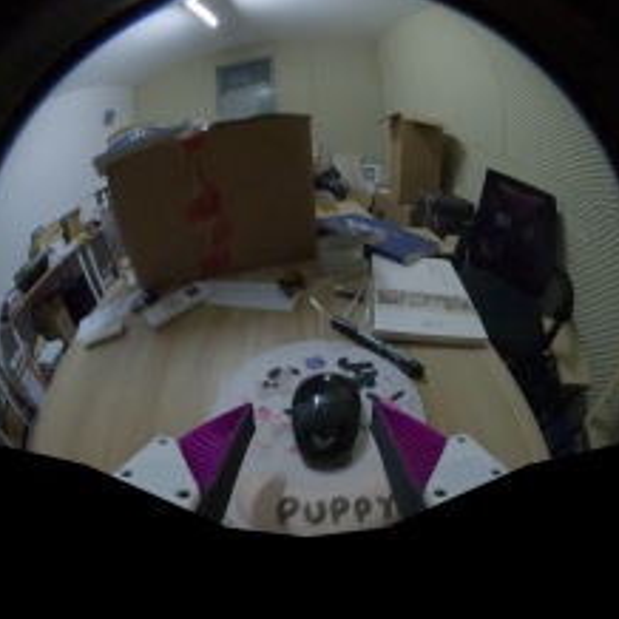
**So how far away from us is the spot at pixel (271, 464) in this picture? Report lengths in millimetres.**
200 mm

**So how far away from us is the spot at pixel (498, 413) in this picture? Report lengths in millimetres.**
209 mm

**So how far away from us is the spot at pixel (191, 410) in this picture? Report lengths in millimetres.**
253 mm

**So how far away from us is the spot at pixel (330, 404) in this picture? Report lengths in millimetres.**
202 mm

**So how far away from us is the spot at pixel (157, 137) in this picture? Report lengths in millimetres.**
323 mm

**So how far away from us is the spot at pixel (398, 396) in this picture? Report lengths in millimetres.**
251 mm

